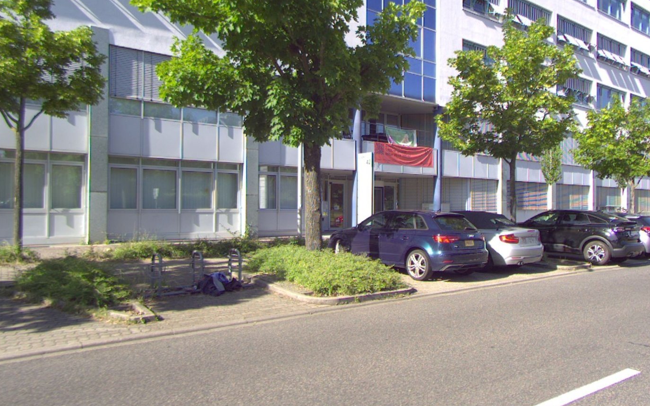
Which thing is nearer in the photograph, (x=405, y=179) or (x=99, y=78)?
(x=99, y=78)

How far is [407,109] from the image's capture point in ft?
86.4

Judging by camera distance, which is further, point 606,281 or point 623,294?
point 606,281

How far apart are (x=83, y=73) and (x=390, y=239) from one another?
8790mm

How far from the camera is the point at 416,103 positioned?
81.1ft

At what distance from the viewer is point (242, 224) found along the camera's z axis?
58.6ft

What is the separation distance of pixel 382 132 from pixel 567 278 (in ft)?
55.2

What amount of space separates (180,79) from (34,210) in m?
8.67

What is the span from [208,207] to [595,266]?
41.7 feet

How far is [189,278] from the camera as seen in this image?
792 cm

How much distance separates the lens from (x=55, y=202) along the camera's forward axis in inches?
586

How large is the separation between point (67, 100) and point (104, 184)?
14.5 ft

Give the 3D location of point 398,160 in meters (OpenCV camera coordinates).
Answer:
(3.63, -2.00, 22.73)

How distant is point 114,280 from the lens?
23.1 feet

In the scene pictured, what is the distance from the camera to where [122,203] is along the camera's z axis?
16.0 metres

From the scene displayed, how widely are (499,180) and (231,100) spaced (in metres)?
21.9

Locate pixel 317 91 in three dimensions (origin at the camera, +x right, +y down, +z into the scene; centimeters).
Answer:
(-14, -209, 902)

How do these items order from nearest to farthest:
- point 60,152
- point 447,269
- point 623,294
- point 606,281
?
1. point 623,294
2. point 606,281
3. point 447,269
4. point 60,152

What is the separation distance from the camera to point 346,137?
20.9 m

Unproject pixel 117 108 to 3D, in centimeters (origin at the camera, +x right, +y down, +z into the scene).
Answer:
(-690, -303, 1549)

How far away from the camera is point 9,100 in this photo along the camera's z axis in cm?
1071

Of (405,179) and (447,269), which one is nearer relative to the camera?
(447,269)

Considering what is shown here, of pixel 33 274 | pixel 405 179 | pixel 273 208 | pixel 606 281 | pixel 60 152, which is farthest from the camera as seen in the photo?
pixel 405 179
